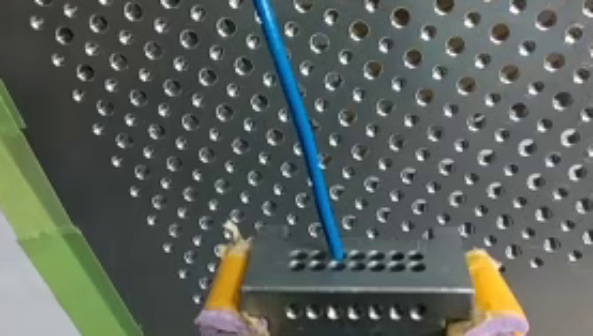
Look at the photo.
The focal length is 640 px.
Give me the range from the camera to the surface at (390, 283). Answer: 121 mm from the camera.
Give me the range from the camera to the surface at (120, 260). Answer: 397 mm from the camera.
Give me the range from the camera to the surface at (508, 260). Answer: 342 mm from the camera.
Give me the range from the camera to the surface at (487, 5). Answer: 279 mm from the camera.
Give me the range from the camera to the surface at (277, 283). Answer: 124 mm from the camera.
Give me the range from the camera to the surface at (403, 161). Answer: 325 mm from the camera.
